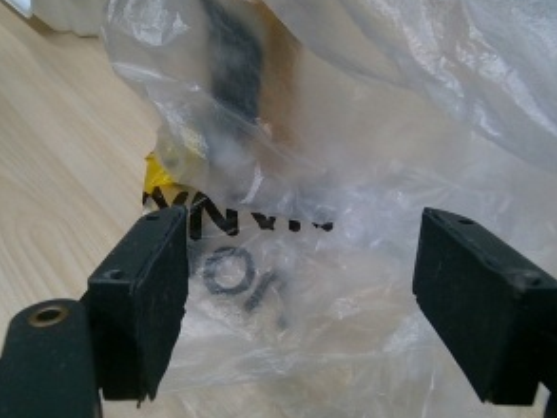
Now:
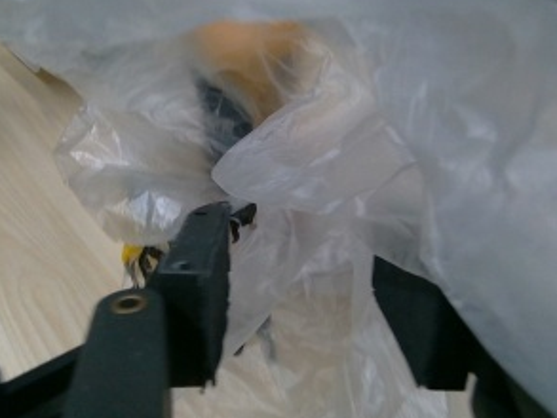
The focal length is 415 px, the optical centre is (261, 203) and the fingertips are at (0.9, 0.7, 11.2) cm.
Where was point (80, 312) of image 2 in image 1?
[81, 252]
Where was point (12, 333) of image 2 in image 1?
[10, 271]
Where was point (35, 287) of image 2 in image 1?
[32, 228]
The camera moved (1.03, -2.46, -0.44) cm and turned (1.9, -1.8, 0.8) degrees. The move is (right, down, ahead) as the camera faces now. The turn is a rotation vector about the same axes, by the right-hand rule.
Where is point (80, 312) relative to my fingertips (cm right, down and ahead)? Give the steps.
Match in image 1: (81, 252)
Lens distortion: small
Without the rotation = (81, 252) rotated by (-1.9, 1.8, -0.8) degrees = (96, 268)
Disparity in y = 268 - 312 = -44 px
Pixels from centre = 268 - 203 = 65 px
Depth = (focal length × move down - pixels from centre × move ahead) / disparity = (415 × (-2.46) - 65 × (-0.44)) / (-44) = (-1020.9 - (-28.6)) / (-44) = -992.3 / (-44) = 22.6 cm
Right of the camera = (x - centre x) × depth / focal length = (80 - 261) × 22.6 / 415 = -9.9 cm
Down from the camera = (y - centre y) × depth / focal length = (312 - 203) × 22.6 / 415 = 5.9 cm
Offset = (right, down, depth) - fingertips = (-9.9, 5.9, 22.6) - (0.9, 0.7, 11.2) = (-10.8, 5.2, 11.4) cm
Between the fingers? no
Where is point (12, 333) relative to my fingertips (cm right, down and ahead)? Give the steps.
Match in image 1: (10, 271)
Lens distortion: small
Without the rotation = (10, 271) rotated by (-1.9, 1.8, -0.8) degrees = (27, 287)
Disparity in y = 287 - 333 = -46 px
Pixels from centre = 287 - 203 = 84 px
Depth = (focal length × move down - pixels from centre × move ahead) / disparity = (415 × (-2.46) - 84 × (-0.44)) / (-46) = (-1020.9 - (-36.96)) / (-46) = -983.94 / (-46) = 21.4 cm
Right of the camera ≈ -13.0 cm
Down from the camera ≈ 6.8 cm
Offset = (right, down, depth) - fingertips = (-13.0, 6.8, 21.4) - (0.9, 0.7, 11.2) = (-13.9, 6.1, 10.2) cm
Between the fingers? no
